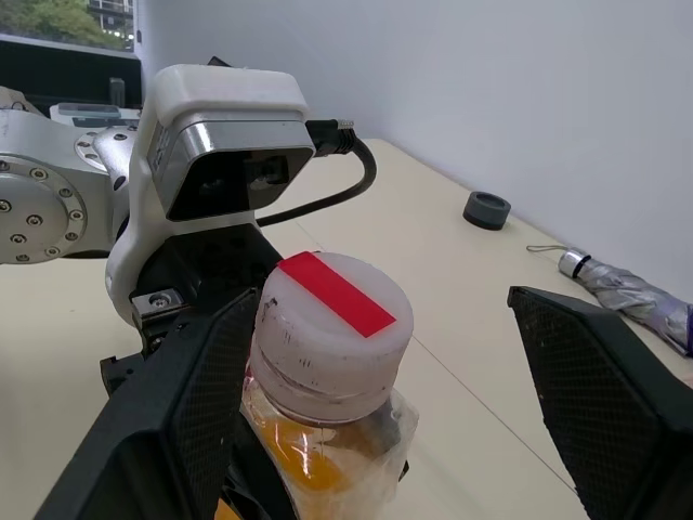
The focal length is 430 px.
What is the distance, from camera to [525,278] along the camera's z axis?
1.782 ft

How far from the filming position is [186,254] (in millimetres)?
150

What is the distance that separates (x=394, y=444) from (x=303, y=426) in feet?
0.095

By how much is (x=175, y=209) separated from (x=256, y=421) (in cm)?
7.0

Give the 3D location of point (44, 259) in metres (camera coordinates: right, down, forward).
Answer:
(-0.146, -0.001, 0.206)

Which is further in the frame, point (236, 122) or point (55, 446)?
point (55, 446)

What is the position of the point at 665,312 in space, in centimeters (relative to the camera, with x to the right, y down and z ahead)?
(36.8, 5.8, 48.0)

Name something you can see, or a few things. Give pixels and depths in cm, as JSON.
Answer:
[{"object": "red-and-white cap", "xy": [332, 326], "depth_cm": 10.2}]

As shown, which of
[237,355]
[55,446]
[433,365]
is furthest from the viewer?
[433,365]

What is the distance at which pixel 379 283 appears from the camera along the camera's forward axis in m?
0.119

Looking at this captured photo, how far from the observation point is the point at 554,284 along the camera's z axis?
0.547 meters

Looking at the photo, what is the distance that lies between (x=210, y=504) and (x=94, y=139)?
197mm

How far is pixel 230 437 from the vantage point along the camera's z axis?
8.0cm

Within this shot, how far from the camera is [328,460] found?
0.363 feet

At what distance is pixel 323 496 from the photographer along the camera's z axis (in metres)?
0.110

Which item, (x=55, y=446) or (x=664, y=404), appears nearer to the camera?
(x=664, y=404)

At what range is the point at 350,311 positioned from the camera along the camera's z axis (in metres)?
0.107
